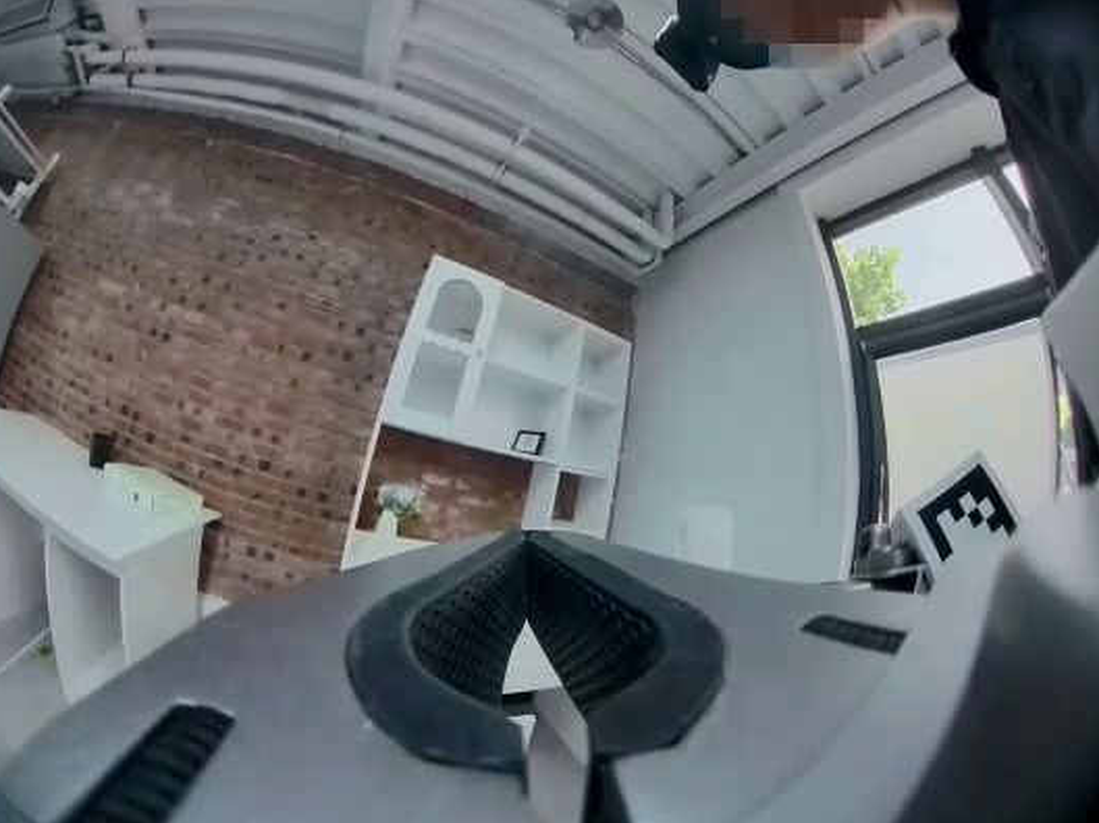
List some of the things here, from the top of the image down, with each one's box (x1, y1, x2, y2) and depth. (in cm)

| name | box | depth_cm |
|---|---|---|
| white shelving cabinet | [349, 258, 632, 538] | 118.0 |
| black picture frame | [513, 430, 546, 455] | 133.9 |

